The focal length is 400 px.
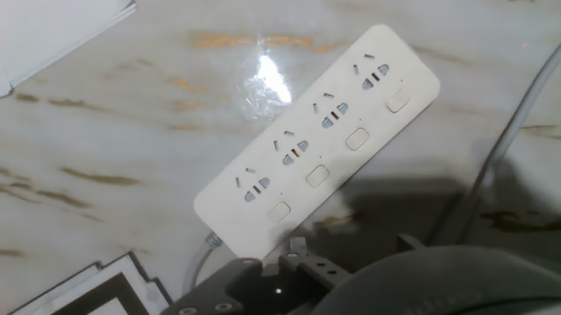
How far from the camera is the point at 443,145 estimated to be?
0.33 metres

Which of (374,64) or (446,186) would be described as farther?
(446,186)

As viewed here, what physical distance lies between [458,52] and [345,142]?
0.405 feet

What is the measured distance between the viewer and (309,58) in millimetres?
333

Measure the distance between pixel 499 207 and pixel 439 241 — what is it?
0.06 meters

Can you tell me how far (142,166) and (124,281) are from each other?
0.10 m

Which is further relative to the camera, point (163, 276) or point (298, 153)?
point (163, 276)

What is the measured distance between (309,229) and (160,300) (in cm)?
14.4

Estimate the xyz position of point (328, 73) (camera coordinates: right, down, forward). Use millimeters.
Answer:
(33, -66, 305)

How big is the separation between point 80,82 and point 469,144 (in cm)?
33.3

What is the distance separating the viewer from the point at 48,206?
0.35 m

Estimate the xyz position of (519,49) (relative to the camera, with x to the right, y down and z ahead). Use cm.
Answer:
(19.1, -9.0, 32.6)

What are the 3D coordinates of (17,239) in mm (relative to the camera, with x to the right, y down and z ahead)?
(-237, 71, 351)

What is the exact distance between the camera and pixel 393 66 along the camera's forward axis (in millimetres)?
301

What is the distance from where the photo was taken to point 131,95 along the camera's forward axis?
34.0 centimetres

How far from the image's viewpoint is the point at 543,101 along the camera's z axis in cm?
32.7

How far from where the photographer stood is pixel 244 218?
0.31 meters

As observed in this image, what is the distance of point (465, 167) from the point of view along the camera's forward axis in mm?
333

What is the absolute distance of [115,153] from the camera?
1.126 feet

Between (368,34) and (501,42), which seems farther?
(501,42)

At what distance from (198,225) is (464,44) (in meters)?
0.27
